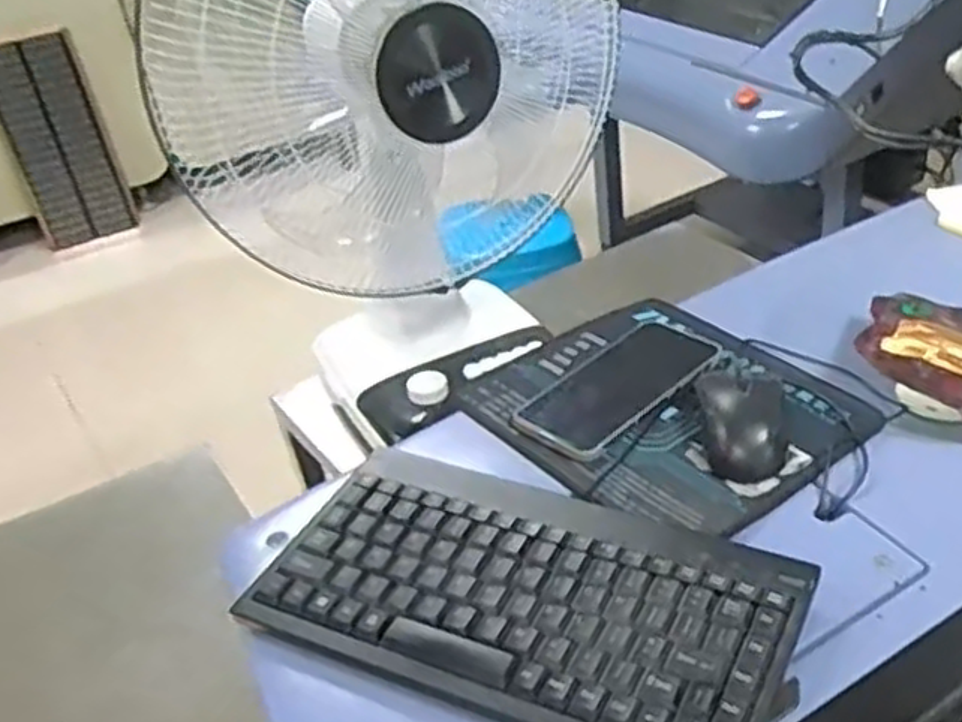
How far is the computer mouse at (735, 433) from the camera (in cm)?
66.4
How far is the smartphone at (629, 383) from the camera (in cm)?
72.0
